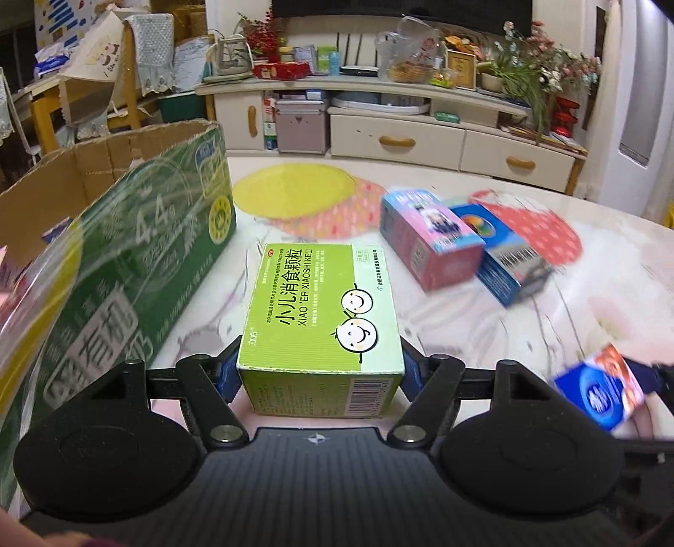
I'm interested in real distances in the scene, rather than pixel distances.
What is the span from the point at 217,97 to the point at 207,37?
1.400 ft

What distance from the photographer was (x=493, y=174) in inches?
41.84

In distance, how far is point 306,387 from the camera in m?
0.113

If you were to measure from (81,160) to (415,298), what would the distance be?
13.18 inches

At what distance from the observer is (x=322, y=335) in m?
0.116

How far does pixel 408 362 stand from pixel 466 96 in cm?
114.7

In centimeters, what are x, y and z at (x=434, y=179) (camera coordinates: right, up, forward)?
(13.3, 10.1, 34.2)

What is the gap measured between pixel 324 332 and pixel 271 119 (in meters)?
1.209

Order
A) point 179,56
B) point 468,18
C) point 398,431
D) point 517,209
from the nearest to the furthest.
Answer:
point 398,431 → point 517,209 → point 468,18 → point 179,56

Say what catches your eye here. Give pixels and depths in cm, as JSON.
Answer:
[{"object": "open carton", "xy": [126, 261], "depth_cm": 13.3}, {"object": "green box", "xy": [322, 311], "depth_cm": 12.4}, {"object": "table", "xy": [526, 328], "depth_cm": 17.6}]

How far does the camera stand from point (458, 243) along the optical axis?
18.9cm

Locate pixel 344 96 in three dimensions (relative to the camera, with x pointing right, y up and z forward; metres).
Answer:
(0.091, 0.652, 1.081)

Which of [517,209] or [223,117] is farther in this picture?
[223,117]

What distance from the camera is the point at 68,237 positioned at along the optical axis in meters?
0.094

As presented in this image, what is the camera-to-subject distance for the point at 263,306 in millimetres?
126

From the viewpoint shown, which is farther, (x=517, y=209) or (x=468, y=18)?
(x=468, y=18)

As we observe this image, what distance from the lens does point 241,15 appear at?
1.077 metres

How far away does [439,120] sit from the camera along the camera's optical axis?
1.009m
